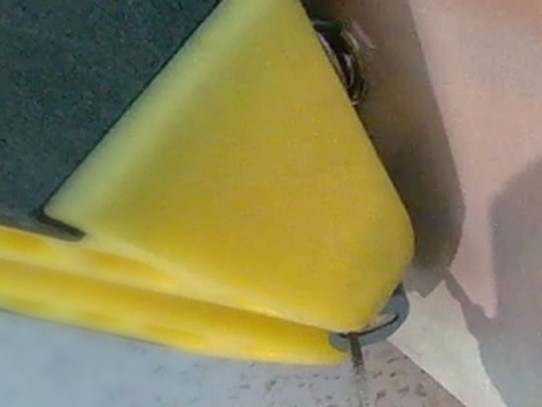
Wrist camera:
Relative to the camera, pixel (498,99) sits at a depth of 3.4 inches.
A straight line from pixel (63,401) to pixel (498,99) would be 9.3 inches long.
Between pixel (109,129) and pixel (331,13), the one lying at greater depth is pixel (331,13).
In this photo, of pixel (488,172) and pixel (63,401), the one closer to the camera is pixel (488,172).
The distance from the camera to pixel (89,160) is 3.1 inches.
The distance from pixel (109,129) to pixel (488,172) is 1.8 inches.
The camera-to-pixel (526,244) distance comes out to 3.7 inches.
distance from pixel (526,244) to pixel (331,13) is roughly 1.8 inches
